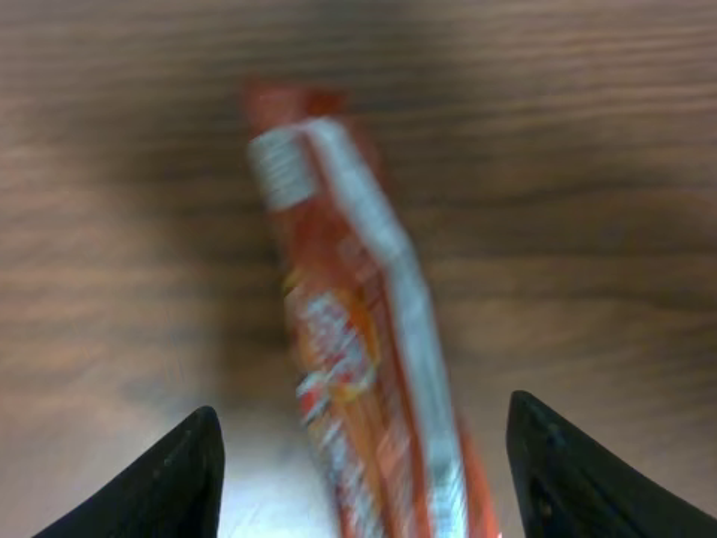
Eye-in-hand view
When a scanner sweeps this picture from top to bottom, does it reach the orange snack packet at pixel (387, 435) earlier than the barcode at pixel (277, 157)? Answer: no
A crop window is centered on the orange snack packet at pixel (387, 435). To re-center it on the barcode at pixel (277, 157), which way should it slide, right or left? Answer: left
